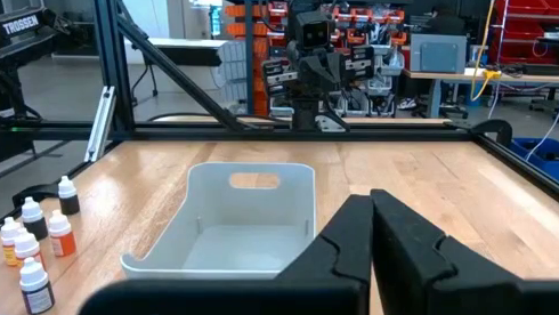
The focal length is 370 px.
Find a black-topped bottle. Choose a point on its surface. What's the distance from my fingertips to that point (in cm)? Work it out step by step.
Where the fingertips would meet: at (369, 202), depth ≈ 10.9 cm
Black-topped bottle: at (66, 188), depth ≈ 45.1 cm
Forward = object depth - fingertip depth = 45.1 - 10.9 = 34.2 cm
Right of the fingertips ≈ -34.0 cm
Down from the fingertips ≈ 4.2 cm
Distance = √(forward² + right² + down²) = √(34.2² + (-34.0)² + 4.2²) = 48.4 cm
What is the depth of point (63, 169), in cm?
250.2
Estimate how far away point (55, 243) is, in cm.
37.6
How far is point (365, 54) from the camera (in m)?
0.606
